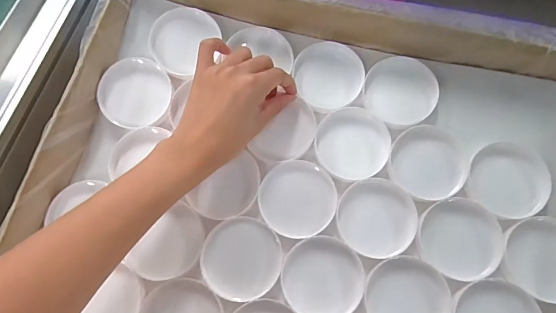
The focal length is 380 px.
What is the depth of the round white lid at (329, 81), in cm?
41.1
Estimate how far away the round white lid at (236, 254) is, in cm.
36.6
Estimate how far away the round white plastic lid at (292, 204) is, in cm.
37.6
